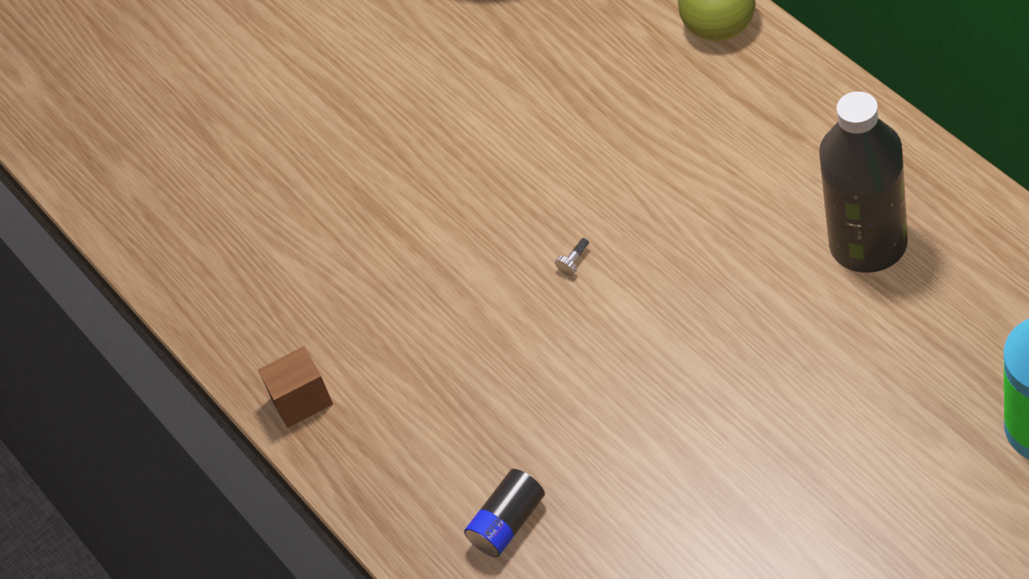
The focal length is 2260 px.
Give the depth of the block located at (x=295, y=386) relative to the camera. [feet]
5.9 feet
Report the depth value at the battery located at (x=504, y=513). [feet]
5.6 feet
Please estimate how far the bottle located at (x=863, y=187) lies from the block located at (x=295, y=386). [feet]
1.5 feet
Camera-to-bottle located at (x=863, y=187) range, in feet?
5.6 feet
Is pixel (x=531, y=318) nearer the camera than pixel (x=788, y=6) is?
Yes
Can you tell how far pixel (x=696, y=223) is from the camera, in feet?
6.1 feet
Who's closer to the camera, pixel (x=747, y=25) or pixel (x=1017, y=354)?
Pixel (x=1017, y=354)
